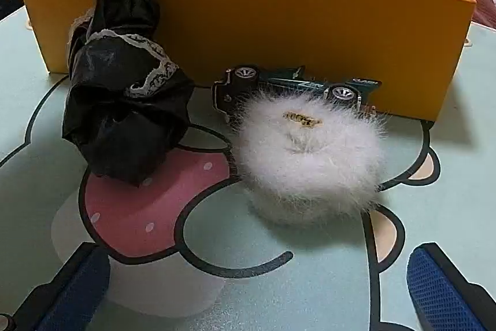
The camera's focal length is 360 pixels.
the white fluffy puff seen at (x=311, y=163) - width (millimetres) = 56
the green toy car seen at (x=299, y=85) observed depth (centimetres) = 14.2
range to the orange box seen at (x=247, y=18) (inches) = 5.9
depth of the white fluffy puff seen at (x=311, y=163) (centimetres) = 11.6
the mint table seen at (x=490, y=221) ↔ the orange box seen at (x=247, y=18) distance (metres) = 0.137
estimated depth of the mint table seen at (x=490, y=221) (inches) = 4.9
